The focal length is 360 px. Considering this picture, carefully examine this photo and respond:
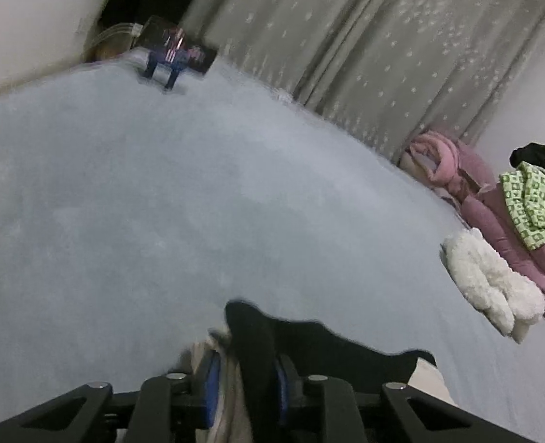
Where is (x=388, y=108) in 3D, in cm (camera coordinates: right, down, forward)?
(81.9, -80.8, 234.9)

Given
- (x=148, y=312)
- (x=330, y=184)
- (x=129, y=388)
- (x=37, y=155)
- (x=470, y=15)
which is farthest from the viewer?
(x=470, y=15)

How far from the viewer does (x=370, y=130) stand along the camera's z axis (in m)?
2.424

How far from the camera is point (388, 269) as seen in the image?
474 millimetres

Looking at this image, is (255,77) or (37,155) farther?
(255,77)

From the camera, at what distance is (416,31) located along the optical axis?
2.061 meters

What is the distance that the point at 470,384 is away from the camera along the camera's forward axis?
0.355 metres

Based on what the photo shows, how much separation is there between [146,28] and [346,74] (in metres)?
1.841

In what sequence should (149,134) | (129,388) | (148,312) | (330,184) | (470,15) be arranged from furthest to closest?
1. (470,15)
2. (330,184)
3. (149,134)
4. (148,312)
5. (129,388)

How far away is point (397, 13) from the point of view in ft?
6.537

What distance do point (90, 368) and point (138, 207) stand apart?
0.150m

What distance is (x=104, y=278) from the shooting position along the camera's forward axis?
19.3cm

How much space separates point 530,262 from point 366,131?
5.003 ft

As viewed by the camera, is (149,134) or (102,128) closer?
(102,128)

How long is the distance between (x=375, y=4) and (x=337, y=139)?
1.473 m

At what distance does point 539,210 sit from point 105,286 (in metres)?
1.603

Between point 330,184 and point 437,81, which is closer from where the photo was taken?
point 330,184

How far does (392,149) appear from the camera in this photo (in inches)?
98.96

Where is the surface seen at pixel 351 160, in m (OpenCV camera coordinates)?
(0.220, -0.175, 0.981)

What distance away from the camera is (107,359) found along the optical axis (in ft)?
0.503

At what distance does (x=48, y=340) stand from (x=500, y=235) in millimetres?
1619

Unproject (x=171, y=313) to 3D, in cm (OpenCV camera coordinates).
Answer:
(-6.1, 5.5, 20.4)

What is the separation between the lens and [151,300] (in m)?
0.202
